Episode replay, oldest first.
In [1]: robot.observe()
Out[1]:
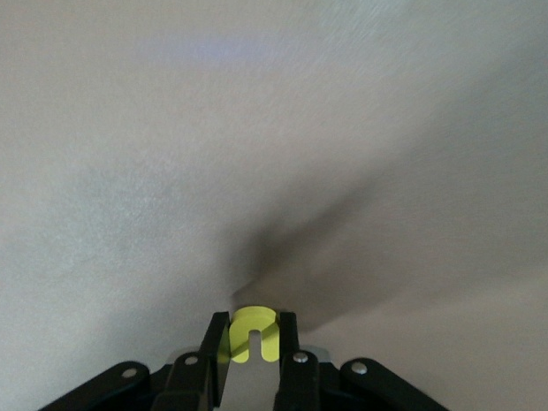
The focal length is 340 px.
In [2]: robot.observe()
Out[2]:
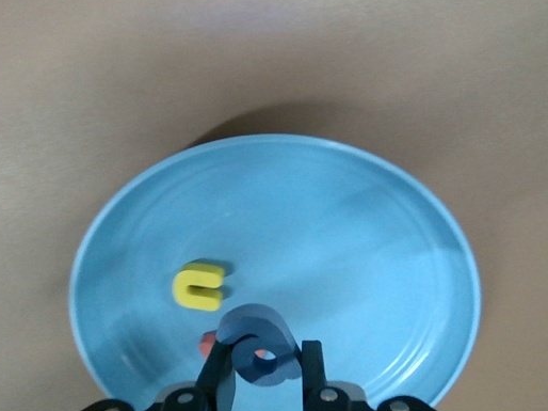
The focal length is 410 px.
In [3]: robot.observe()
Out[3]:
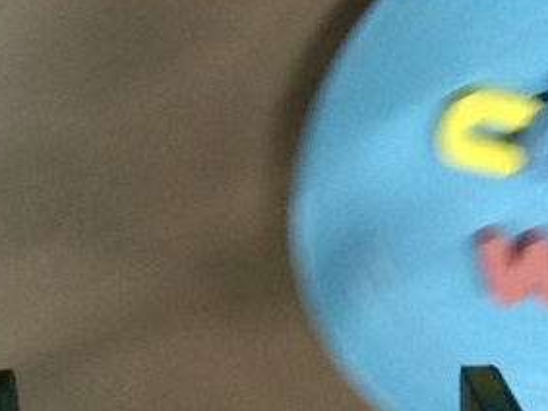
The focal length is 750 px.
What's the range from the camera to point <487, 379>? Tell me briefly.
Close to 14.4 cm.

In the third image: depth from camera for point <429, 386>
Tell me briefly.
24.3 cm, roughly.

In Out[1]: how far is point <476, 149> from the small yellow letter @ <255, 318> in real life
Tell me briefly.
Looks like 12.0 cm.

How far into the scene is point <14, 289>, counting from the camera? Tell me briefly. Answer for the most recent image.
Somewhere near 24.7 cm.

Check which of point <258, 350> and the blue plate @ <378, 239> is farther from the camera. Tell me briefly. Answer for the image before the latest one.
That's the blue plate @ <378, 239>.

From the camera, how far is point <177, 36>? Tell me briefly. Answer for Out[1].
Around 13.6 cm.

